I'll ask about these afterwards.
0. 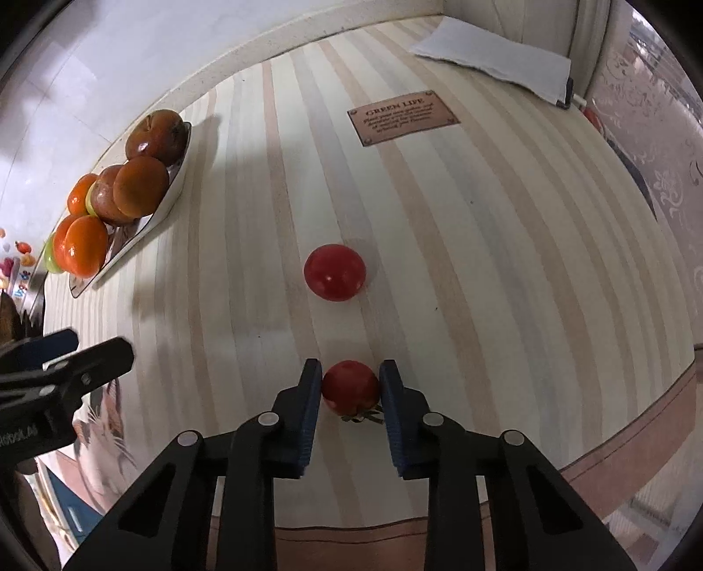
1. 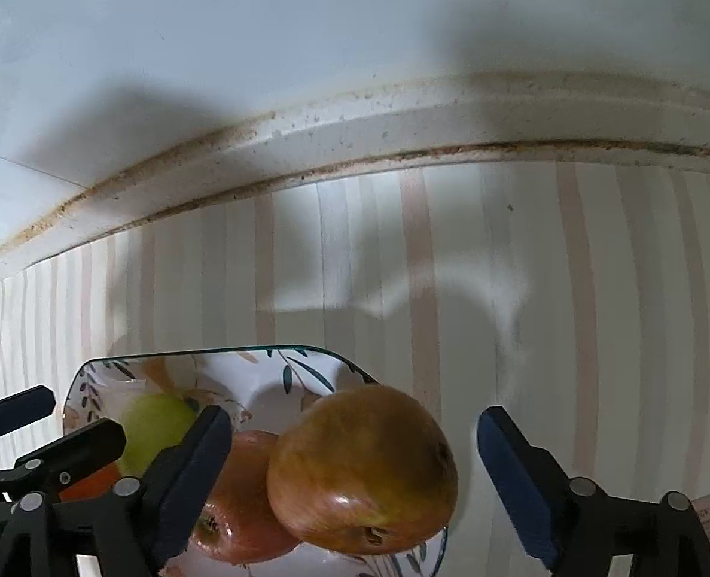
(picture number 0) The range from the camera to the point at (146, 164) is 15 centimeters.
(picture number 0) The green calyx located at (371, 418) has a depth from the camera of 12 centimeters.
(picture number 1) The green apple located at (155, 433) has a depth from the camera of 15 centimeters.
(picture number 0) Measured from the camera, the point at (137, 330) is 19 centimeters away.
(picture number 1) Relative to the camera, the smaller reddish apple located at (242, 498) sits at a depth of 13 centimeters.
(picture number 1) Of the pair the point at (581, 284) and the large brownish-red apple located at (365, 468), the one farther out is the point at (581, 284).
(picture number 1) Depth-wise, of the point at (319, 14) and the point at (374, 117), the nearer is the point at (319, 14).
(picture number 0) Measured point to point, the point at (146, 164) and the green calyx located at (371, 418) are 24 centimeters apart.
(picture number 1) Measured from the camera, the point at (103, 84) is 11 centimeters away.
